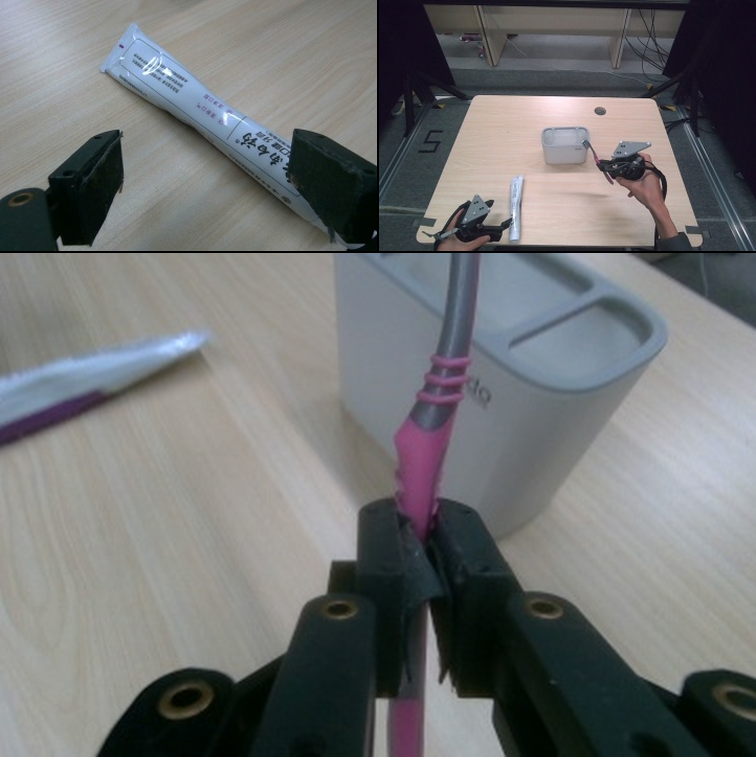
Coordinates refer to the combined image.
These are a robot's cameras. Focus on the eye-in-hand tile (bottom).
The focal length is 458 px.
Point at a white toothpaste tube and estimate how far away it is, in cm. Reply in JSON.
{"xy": [40, 390], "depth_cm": 26.3}
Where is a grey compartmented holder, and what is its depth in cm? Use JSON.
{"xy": [559, 340], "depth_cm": 21.0}
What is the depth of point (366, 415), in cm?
27.7
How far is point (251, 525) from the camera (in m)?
0.249
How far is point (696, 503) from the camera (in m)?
0.274
